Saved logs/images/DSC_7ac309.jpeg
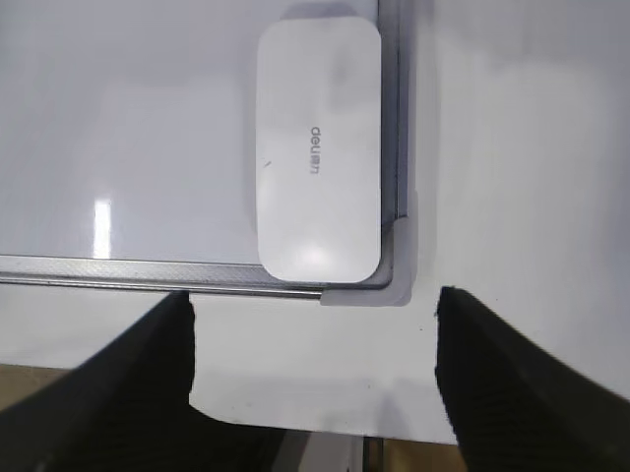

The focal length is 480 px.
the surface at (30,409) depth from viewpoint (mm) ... 71
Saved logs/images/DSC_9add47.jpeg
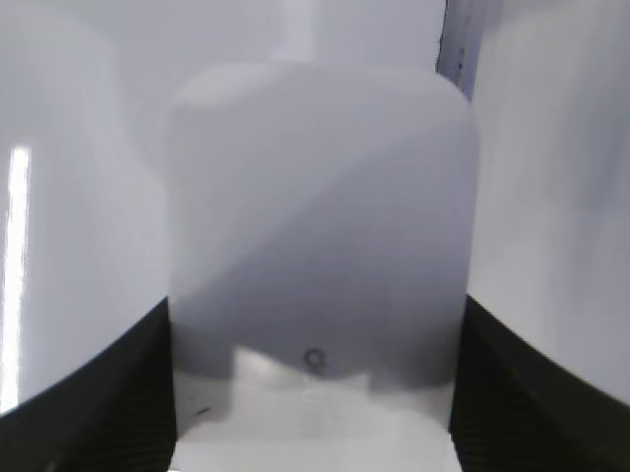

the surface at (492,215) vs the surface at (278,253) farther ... surface at (492,215)
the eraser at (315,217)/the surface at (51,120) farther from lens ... surface at (51,120)
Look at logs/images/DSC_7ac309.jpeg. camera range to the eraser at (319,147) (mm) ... 237
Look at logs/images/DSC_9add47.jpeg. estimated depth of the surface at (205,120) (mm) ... 96
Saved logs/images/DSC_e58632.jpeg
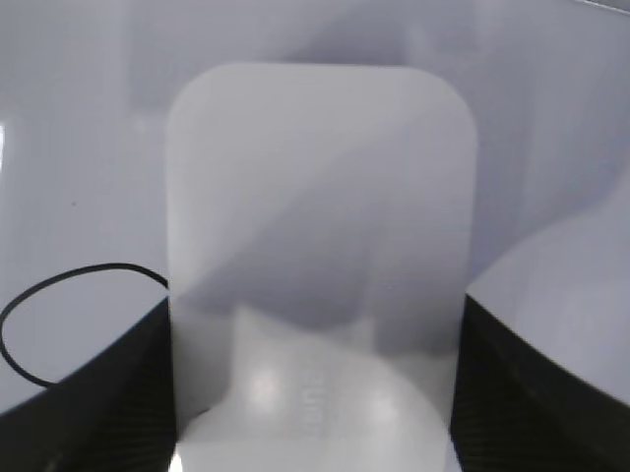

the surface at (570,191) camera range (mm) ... 137
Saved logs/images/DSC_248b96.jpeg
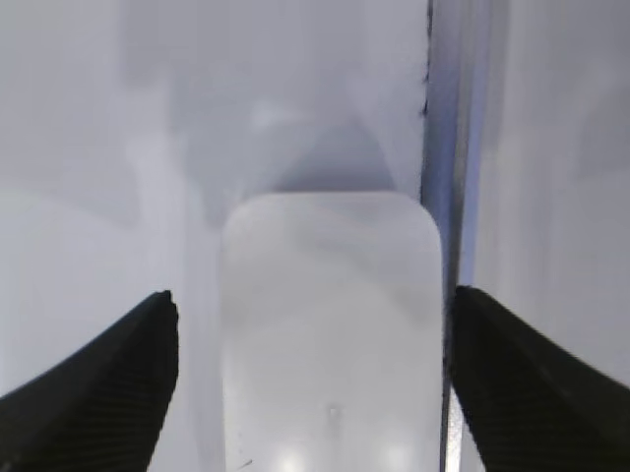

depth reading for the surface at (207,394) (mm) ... 177
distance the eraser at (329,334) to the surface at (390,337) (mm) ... 18
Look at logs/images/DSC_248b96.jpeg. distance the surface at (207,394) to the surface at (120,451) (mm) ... 93
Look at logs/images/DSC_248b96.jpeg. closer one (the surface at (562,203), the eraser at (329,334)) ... eraser at (329,334)
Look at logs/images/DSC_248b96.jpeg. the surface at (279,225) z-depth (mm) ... 139
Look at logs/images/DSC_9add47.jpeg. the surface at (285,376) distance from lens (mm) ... 107
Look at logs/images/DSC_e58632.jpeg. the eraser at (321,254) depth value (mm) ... 101
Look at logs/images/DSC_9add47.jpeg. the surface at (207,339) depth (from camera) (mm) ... 103
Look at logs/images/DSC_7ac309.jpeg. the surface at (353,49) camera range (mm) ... 240
